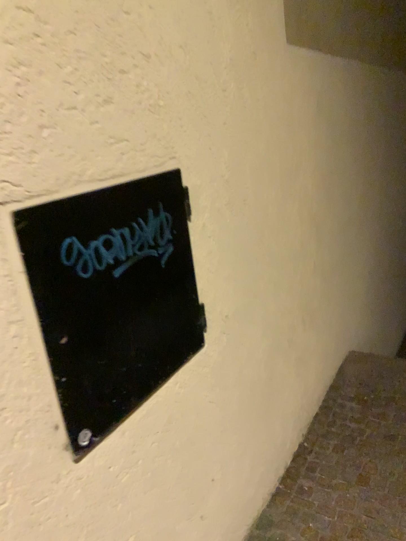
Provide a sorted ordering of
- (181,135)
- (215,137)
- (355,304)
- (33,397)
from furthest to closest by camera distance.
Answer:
(355,304), (215,137), (181,135), (33,397)

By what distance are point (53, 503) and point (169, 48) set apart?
1040 mm

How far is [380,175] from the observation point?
3486 mm

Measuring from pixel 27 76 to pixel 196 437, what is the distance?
1032 millimetres

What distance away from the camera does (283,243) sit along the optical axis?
1816 millimetres

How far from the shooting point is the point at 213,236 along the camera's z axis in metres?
1.35

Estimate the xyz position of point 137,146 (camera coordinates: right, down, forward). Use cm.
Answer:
(-15, -27, 103)

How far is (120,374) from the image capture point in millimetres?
1010

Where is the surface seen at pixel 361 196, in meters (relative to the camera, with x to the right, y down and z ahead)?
(1.07, -0.46, 3.02)

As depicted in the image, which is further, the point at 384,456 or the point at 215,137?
the point at 384,456

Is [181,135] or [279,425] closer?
[181,135]

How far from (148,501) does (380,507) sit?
1012 mm

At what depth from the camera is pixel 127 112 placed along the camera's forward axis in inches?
38.9

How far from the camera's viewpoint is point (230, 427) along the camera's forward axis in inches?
58.7

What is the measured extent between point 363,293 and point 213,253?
2.23 metres

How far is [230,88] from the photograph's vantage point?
4.57 ft

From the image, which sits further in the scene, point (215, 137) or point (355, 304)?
point (355, 304)

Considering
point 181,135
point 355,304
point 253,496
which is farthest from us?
point 355,304

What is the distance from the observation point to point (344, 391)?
7.82 ft

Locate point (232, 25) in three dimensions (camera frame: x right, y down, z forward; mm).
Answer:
(95, -740, 1395)

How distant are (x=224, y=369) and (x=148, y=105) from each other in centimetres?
83

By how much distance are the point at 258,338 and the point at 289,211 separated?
57 cm

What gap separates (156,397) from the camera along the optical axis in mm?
1139
